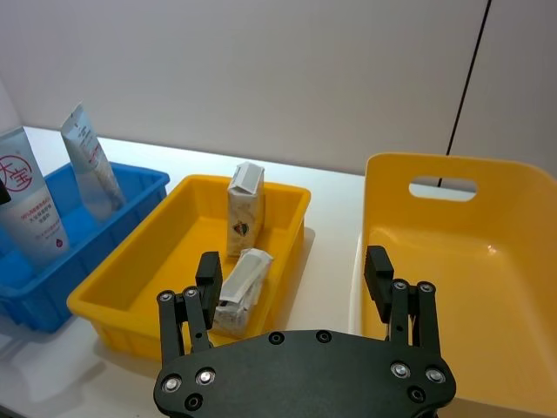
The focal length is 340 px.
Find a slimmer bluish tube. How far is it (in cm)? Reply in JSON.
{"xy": [88, 160], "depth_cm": 40.6}
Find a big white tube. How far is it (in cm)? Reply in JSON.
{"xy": [30, 203], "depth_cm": 35.9}
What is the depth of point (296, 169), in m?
0.630
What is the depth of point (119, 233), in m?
0.417
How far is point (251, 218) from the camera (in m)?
0.399
